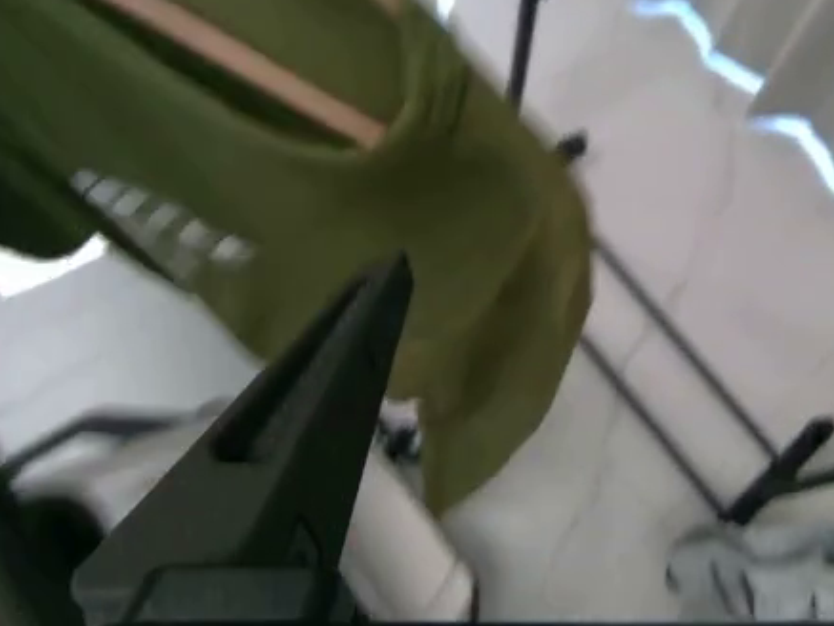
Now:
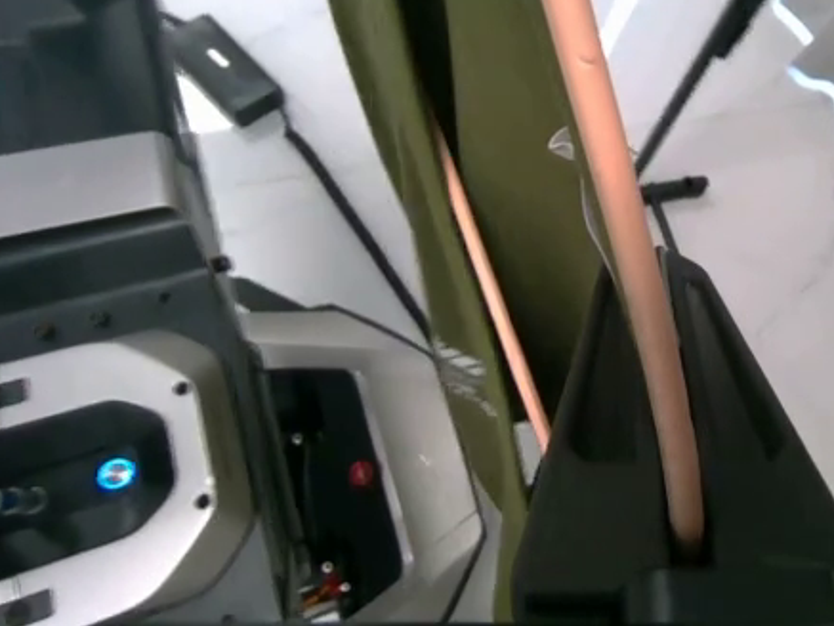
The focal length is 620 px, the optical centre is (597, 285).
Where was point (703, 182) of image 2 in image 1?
[581, 136]
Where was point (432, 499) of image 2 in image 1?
[404, 569]
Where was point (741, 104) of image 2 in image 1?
[592, 49]
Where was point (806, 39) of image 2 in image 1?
out of view
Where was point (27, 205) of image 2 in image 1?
out of view
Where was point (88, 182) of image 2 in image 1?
out of view
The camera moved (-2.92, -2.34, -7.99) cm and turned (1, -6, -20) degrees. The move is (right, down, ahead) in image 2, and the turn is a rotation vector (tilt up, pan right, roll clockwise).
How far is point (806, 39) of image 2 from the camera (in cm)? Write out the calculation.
In image 1: out of view, so can't triangulate
Estimated depth ≈ 156.1 cm
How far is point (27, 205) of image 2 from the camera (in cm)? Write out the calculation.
In image 1: out of view, so can't triangulate
Estimated depth ≈ 32.2 cm
